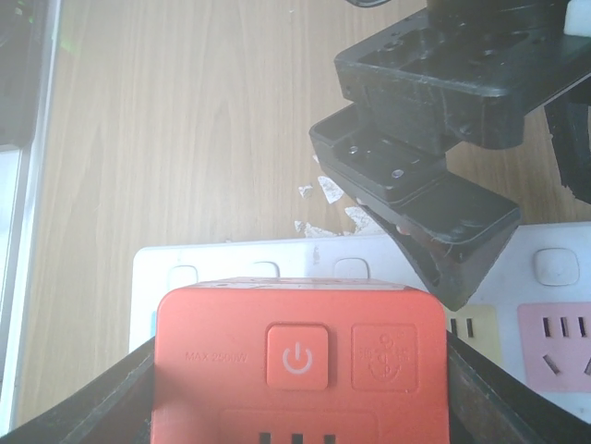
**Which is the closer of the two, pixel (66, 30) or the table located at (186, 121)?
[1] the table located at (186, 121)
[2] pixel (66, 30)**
[1] the table located at (186, 121)

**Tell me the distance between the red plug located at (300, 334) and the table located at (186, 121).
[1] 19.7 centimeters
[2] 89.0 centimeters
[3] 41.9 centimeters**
[1] 19.7 centimeters

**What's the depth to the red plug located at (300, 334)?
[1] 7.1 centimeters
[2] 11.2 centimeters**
[1] 7.1 centimeters

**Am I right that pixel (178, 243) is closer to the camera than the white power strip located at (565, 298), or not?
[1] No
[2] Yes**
[1] No

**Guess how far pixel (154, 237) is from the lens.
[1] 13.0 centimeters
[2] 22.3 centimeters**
[2] 22.3 centimeters

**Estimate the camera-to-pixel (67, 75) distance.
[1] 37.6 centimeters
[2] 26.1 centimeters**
[2] 26.1 centimeters

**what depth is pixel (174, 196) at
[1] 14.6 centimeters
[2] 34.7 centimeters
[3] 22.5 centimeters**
[3] 22.5 centimeters

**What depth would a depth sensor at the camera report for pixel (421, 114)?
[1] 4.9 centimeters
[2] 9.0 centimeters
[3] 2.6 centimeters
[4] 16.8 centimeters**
[2] 9.0 centimeters

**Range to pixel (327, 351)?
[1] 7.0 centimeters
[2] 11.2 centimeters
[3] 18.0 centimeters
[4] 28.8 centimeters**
[1] 7.0 centimeters

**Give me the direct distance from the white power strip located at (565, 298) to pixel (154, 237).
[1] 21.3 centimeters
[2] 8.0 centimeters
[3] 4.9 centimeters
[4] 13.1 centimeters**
[1] 21.3 centimeters

